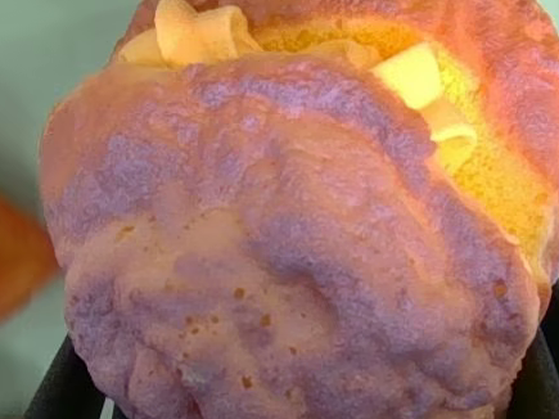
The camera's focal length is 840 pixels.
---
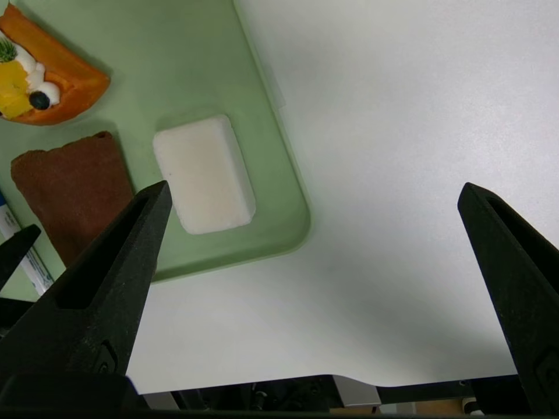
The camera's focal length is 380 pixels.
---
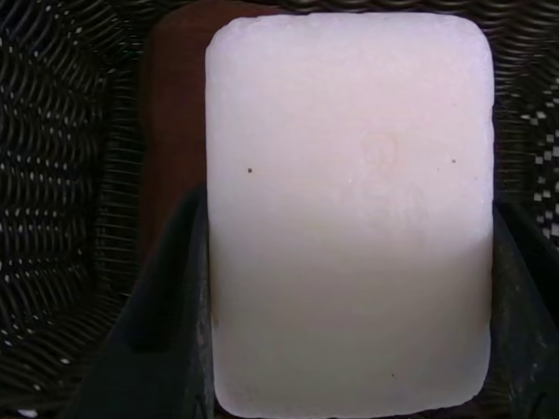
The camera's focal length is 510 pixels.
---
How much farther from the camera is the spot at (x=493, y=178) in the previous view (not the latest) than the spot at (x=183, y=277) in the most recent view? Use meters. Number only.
0.165
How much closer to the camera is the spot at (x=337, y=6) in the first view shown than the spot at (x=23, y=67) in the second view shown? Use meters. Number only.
0.154
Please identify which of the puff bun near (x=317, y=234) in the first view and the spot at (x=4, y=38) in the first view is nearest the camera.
puff bun near (x=317, y=234) in the first view
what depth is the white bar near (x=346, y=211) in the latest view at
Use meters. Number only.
0.108
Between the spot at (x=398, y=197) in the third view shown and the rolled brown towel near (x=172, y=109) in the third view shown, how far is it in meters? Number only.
0.175
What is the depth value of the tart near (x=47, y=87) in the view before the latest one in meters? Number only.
0.265
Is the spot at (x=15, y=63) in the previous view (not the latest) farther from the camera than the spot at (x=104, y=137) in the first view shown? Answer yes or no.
yes
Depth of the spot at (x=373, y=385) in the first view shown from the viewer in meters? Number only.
0.091
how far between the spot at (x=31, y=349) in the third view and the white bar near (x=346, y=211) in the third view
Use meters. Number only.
0.148
